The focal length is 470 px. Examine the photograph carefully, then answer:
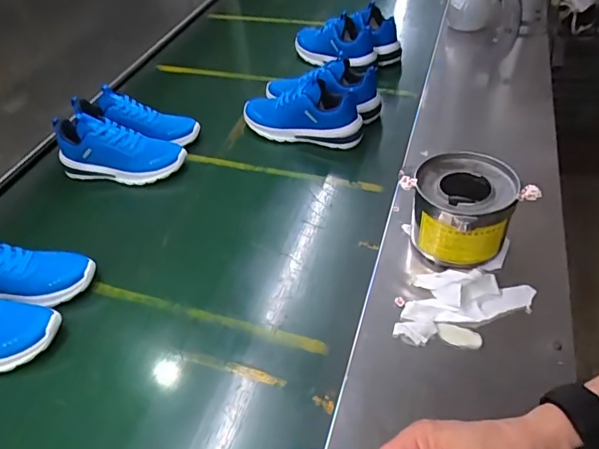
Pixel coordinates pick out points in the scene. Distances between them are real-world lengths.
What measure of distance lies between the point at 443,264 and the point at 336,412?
0.876 ft

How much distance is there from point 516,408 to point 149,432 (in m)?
0.447

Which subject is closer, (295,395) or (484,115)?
(295,395)

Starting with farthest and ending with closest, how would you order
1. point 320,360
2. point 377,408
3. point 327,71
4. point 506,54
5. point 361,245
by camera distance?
point 506,54
point 327,71
point 361,245
point 320,360
point 377,408

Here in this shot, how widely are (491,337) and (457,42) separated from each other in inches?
35.37

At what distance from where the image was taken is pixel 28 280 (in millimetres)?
716

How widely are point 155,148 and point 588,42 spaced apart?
4.429ft

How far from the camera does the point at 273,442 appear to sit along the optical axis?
0.574 metres

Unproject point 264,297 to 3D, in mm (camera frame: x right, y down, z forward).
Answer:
(-54, 111, 726)

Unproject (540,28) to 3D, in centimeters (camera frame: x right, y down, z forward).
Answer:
(63.3, -51.5, 124.5)

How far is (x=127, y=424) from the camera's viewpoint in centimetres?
60.2

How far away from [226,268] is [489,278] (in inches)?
15.60

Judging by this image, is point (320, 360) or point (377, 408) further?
point (320, 360)

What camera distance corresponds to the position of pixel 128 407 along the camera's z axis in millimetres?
618

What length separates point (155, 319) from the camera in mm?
702

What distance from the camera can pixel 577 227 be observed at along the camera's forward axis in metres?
1.643

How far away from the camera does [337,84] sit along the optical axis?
3.215ft

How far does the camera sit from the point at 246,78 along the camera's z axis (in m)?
1.249

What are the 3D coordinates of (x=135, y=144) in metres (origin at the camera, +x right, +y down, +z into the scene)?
(-0.314, -0.153, 0.911)

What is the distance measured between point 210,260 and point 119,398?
0.249 m

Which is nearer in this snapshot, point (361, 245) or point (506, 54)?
point (361, 245)

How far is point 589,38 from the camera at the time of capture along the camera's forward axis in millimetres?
1447

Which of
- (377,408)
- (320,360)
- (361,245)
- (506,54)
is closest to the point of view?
(377,408)
